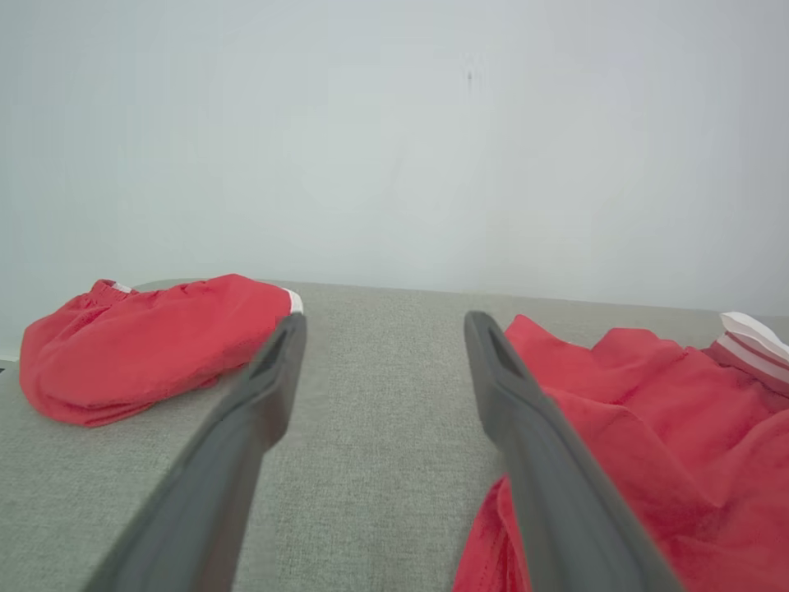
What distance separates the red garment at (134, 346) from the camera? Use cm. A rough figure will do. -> 27 centimetres
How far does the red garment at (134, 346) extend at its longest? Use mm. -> 188 millimetres
